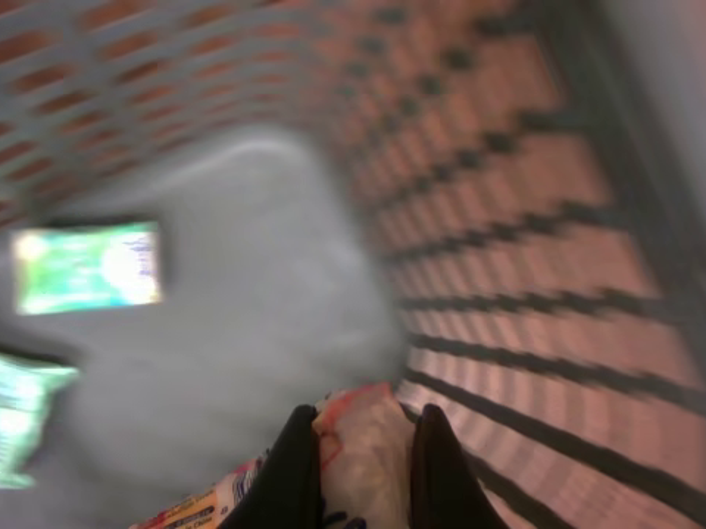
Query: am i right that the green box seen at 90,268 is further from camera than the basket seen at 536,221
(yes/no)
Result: Yes
